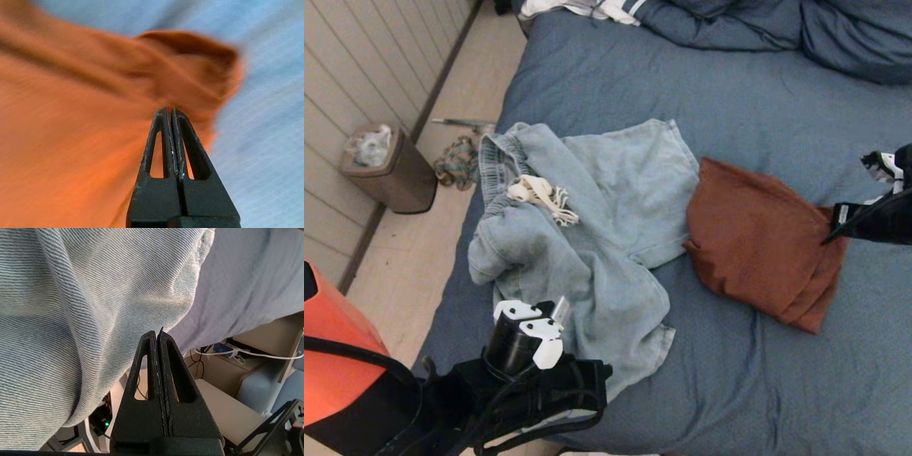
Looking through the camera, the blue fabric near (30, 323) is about 3.8 inches away.
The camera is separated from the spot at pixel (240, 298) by 11.3 inches.
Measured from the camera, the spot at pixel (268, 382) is 45.7 inches away.
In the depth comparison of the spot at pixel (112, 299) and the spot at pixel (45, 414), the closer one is the spot at pixel (45, 414).
